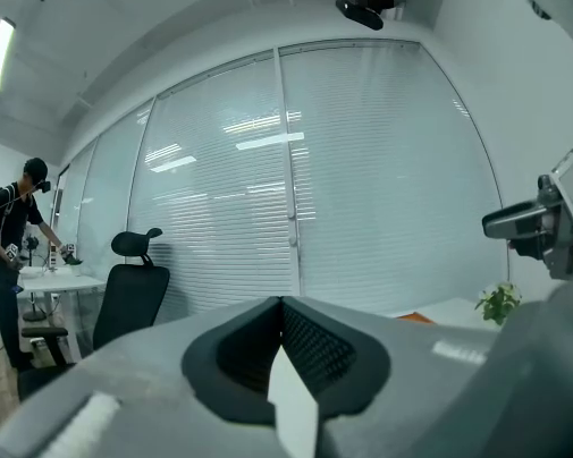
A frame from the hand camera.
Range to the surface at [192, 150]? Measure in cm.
Somewhere near 78.1cm.

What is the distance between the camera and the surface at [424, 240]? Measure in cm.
The surface at [424, 240] sits about 60.9cm away.

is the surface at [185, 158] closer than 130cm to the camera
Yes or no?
yes

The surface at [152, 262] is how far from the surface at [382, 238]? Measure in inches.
Best guess: 45.3in.

